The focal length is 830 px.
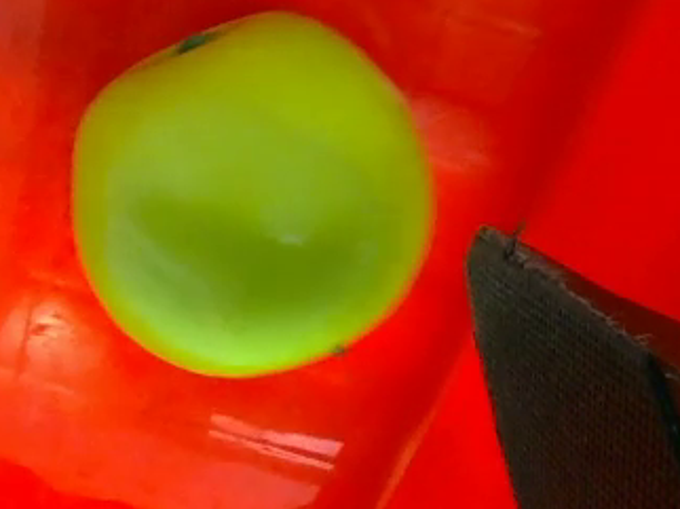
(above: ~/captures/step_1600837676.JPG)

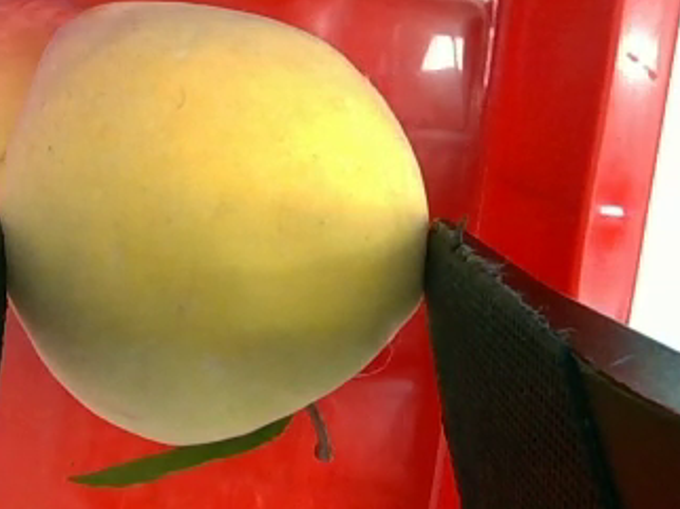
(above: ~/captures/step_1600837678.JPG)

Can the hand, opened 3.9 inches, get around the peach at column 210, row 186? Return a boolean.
True

